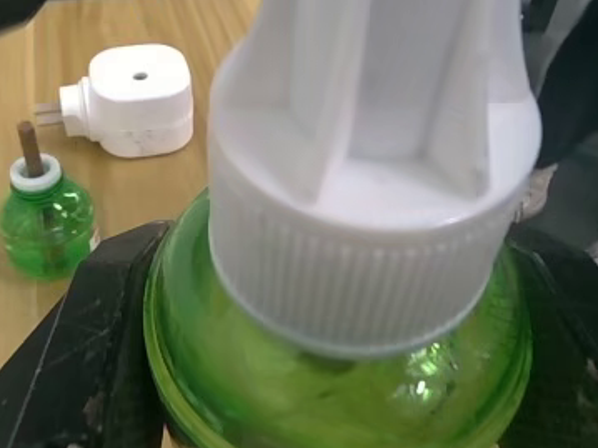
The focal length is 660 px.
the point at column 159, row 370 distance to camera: 2.6 in
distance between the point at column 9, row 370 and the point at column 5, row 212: 9.0 in
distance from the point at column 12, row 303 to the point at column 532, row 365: 10.3 in
